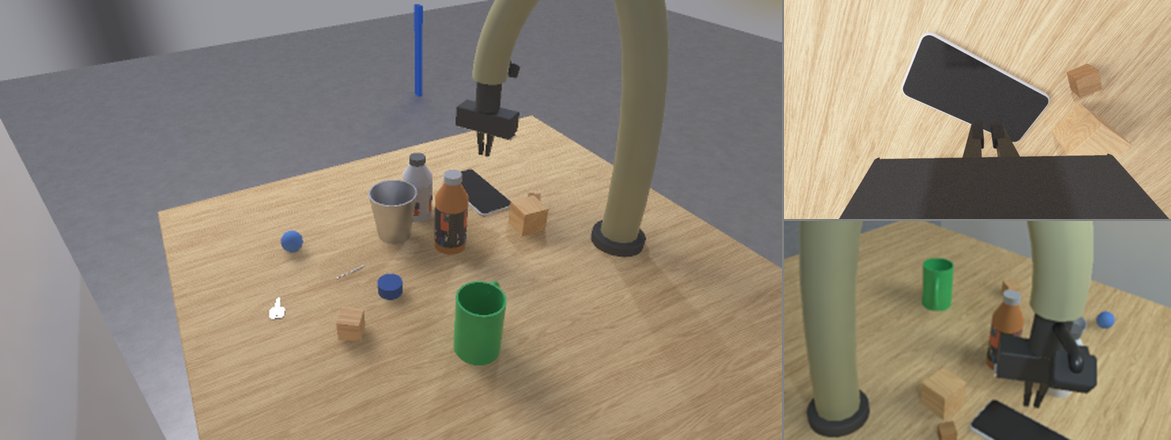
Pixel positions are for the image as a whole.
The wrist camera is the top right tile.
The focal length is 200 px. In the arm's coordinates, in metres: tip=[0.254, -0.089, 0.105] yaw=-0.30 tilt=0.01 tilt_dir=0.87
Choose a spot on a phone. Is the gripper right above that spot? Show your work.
Phone: pixel (971, 87)
Spot straight below the gripper: (981, 85)
Gap right in the image ~ -0.012 m
Gap up in the image ~ -0.003 m
Image right, in the arm's axes = (cos(yaw), sin(yaw)) = (cos(-0.30), sin(-0.30)) = (0.955, -0.296)
Image up, in the arm's axes = (-sin(yaw), cos(yaw)) = (0.296, 0.955)
Move = gap right * image right + gap up * image up = -0.012 * (0.955, -0.296) + (-0.003) * (0.296, 0.955) = (-0.012, 0.001) m
Goal = tip + move = (0.254, -0.089) + (-0.012, 0.001) = (0.242, -0.088) m
Distance to move = sqrt((-0.012)**2 + 0.001**2) = 0.012 m
Lined up (within 0.02 m)? 0.012 < 0.02, so yes
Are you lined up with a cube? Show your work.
Cube: pixel (1084, 80)
Spot straight below the gripper: (981, 85)
Gap right in the image ~ 0.107 m
Gap up in the image ~ 0.011 m
Image right, in the arm's axes = (cos(yaw), sin(yaw)) = (cos(-0.30), sin(-0.30)) = (0.955, -0.296)
Image up, in the arm's axes = (-sin(yaw), cos(yaw)) = (0.296, 0.955)
Move = gap right * image right + gap up * image up = 0.107 * (0.955, -0.296) + 0.011 * (0.296, 0.955) = (0.105, -0.021) m
Goal = tip + move = (0.254, -0.089) + (0.105, -0.021) = (0.359, -0.110) m
Distance to move = sqrt(0.105**2 + (-0.021)**2) = 0.107 m
Lined up (within 0.02 m)? 0.107 >= 0.02, so no
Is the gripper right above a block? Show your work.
Block: pixel (1089, 135)
Spot straight below the gripper: (981, 85)
Gap right in the image ~ 0.112 m
Gap up in the image ~ -0.042 m
Image right, in the arm's axes = (cos(yaw), sin(yaw)) = (cos(-0.30), sin(-0.30)) = (0.955, -0.296)
Image up, in the arm's axes = (-sin(yaw), cos(yaw)) = (0.296, 0.955)
Move = gap right * image right + gap up * image up = 0.112 * (0.955, -0.296) + (-0.042) * (0.296, 0.955) = (0.095, -0.073) m
Goal = tip + move = (0.254, -0.089) + (0.095, -0.073) = (0.349, -0.162) m
Distance to move = sqrt(0.095**2 + (-0.073)**2) = 0.120 m
Lined up (within 0.02 m)? 0.120 >= 0.02, so no
